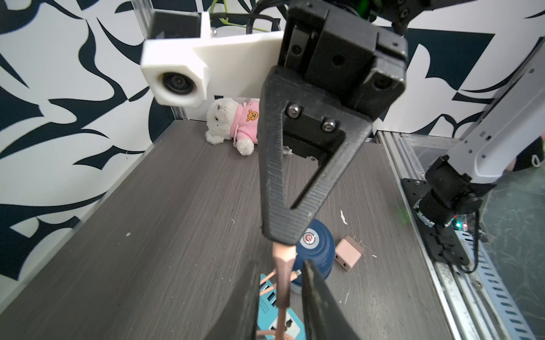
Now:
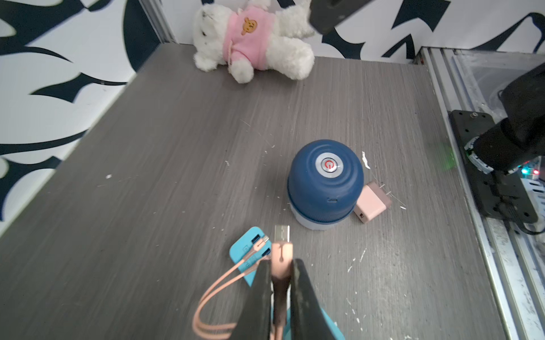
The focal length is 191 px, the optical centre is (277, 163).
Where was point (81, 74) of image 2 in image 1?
[113, 146]
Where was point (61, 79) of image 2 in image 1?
[97, 151]
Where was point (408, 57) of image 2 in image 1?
[368, 136]
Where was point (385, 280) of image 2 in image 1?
[366, 318]
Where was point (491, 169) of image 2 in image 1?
[433, 223]
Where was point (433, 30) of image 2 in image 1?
[382, 120]
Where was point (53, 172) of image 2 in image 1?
[71, 232]
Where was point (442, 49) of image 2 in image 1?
[391, 132]
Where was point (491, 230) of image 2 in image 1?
[440, 272]
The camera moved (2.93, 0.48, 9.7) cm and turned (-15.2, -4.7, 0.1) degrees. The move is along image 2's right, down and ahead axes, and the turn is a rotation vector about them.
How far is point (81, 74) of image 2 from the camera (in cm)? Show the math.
In image 1: (113, 146)
Lens distortion: small
Without the rotation = (113, 146) rotated by (15.2, 4.7, -0.1) degrees = (130, 96)
Shift in x = 130 − 81 = 49 px
Pixels from centre = 130 − 277 = -147 px
Depth = (focal length × move right − pixels from centre × move ahead) / shift = (191 × 2.93 − (-147) × 9.7) / 49 = (559.63 − (-1425.9)) / 49 = 1985.53 / 49 = 40.5 cm
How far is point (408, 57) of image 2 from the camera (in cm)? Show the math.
In image 1: (368, 136)
Lens distortion: small, but non-square pixels can throw off triangulation
Depth by eye ≈ 52.2 cm
